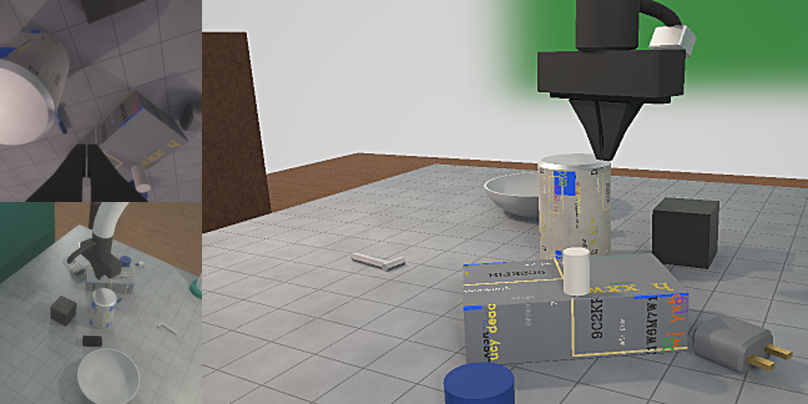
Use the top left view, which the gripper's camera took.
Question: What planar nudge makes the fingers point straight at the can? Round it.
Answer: left: 5 centimeters, up: 4 centimeters

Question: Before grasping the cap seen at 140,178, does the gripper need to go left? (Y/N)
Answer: N

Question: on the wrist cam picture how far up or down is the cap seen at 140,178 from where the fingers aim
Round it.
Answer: down: 11 centimeters

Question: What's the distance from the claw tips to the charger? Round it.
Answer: 18 centimeters

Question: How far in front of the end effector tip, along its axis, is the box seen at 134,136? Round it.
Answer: 7 centimeters

